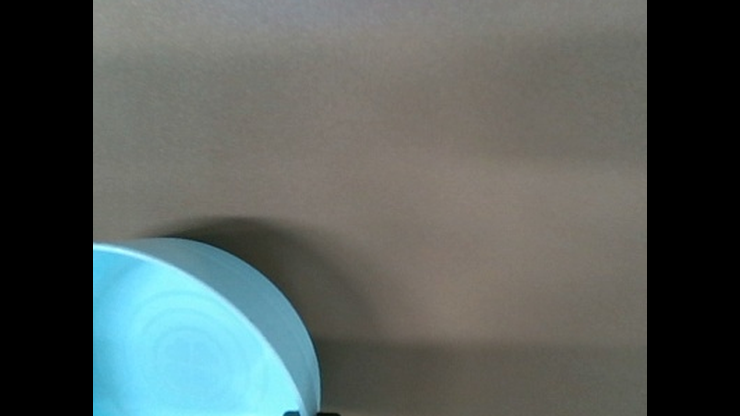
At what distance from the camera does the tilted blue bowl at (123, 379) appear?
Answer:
About 0.189 m
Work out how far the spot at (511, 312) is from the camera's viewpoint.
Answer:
About 0.167 m
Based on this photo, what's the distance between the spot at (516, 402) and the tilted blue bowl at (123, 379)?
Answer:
About 0.139 m
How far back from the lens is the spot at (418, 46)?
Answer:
About 0.149 m
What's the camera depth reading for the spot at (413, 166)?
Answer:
About 0.159 m
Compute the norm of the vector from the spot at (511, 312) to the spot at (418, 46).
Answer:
About 0.084 m
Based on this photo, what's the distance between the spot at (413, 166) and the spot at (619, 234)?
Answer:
About 0.061 m
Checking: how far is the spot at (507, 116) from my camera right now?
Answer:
About 0.150 m
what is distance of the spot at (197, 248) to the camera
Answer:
About 0.169 m
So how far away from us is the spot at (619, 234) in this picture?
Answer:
About 0.154 m
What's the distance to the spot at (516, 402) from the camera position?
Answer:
About 0.177 m
